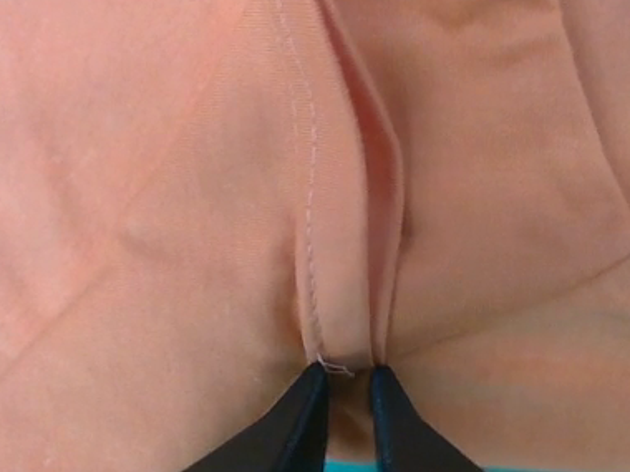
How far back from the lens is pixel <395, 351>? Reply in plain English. It's roughly 14.1 centimeters from the lens.
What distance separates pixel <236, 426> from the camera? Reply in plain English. Roughly 15.5 centimeters from the viewpoint.
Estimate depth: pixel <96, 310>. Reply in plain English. It's about 16.1 centimeters away.
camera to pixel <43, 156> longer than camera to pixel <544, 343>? yep
